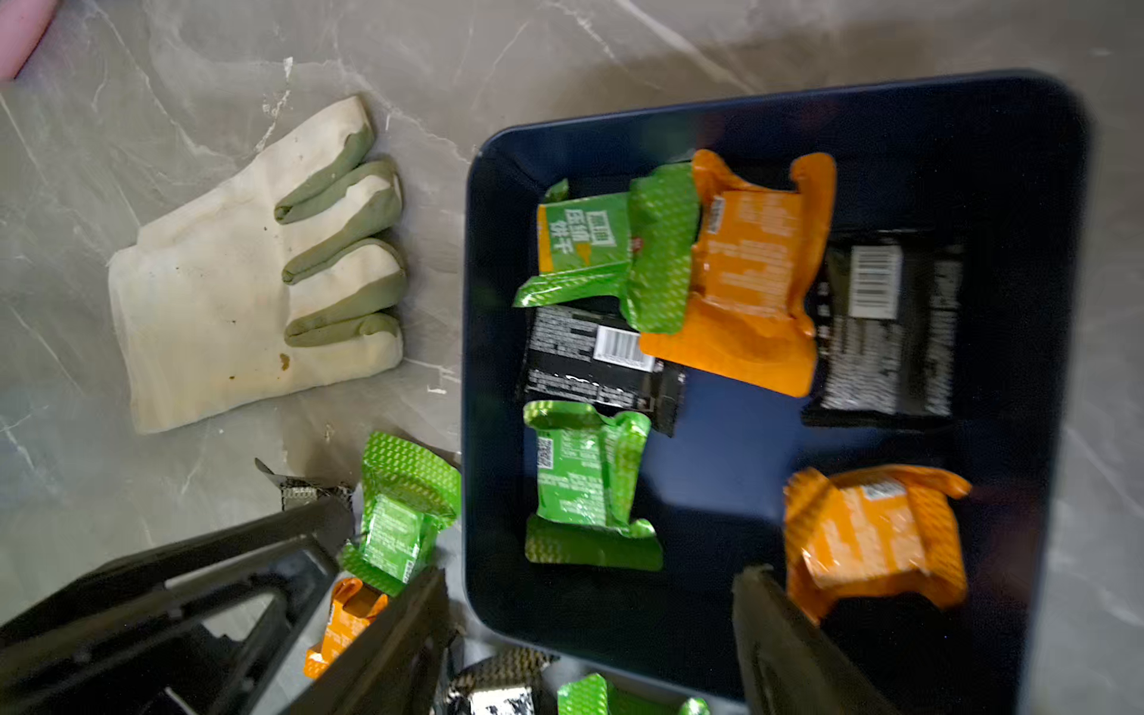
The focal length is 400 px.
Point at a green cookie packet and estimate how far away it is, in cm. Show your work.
Pixel: (590, 448)
Endpoints: (592, 405), (594, 565)
Size in pixels = √((594 − 592)² + (565 − 405)²) = 160 px
Physical size ≈ 7.5 cm
Distance = focal length × physical size / size in pixels = 400 × 7.5 / 160 = 18.8 cm
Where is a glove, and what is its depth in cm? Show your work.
Pixel: (252, 284)
Endpoints: (233, 177), (290, 392)
Size in pixels = √((290 − 233)² + (392 − 177)²) = 222 px
Physical size ≈ 13.4 cm
Distance = focal length × physical size / size in pixels = 400 × 13.4 / 222 = 24.1 cm
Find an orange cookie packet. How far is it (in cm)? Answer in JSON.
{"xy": [872, 525], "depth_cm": 15.1}
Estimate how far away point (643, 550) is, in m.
0.193
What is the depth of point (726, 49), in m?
0.180
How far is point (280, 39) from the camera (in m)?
0.249
